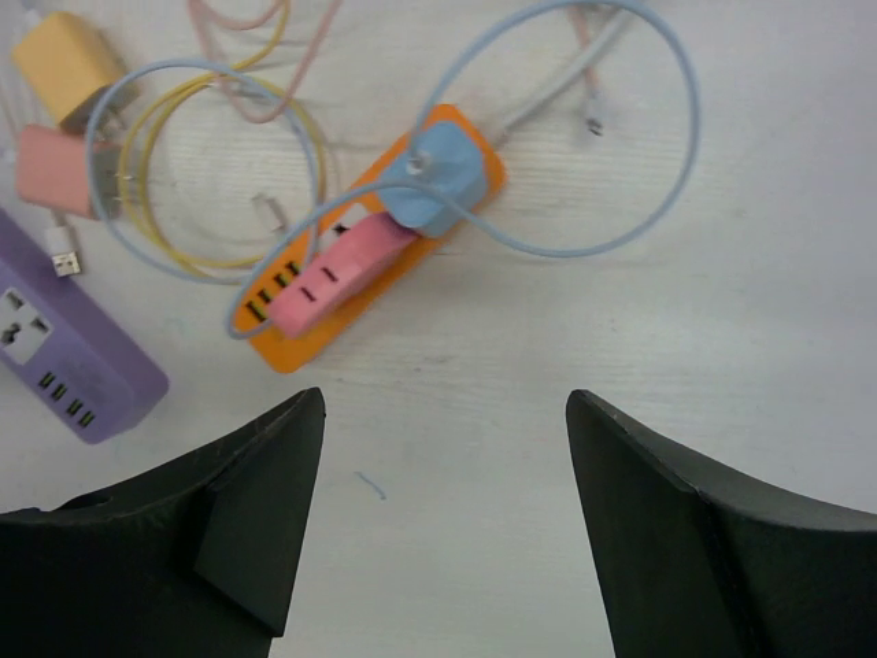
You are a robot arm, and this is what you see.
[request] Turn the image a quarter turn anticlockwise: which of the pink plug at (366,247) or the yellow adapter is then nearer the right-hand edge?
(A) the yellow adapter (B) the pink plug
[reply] B
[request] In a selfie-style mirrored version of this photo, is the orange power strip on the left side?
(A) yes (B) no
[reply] B
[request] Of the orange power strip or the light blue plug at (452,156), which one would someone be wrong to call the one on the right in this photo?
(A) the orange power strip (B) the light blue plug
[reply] A
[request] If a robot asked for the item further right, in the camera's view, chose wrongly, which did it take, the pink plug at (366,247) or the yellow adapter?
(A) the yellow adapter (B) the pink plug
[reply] A
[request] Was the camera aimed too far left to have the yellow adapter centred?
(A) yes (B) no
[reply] B
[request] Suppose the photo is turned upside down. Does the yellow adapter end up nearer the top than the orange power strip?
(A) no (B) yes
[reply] A
